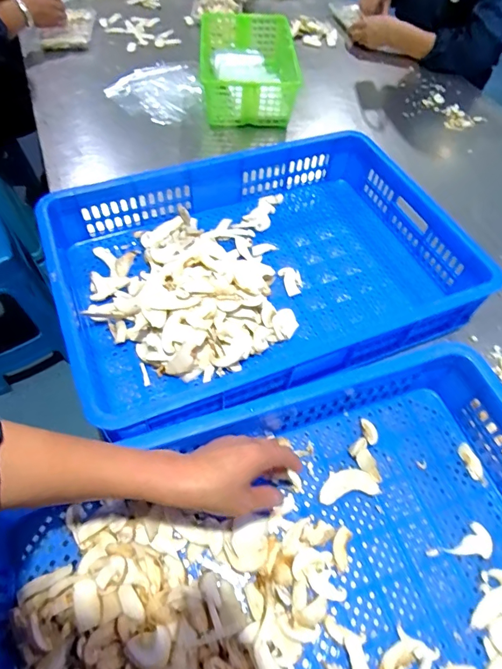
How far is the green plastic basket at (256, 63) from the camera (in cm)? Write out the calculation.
Edges: (250, 13), (250, 126)
True size ≈ 27.2 cm
Size in pixels = 126 − 13 = 113 px
Focal length ≈ 410 px
Depth = focal length × true size / size in pixels = 410 × 27.2 / 113 = 98.7 cm
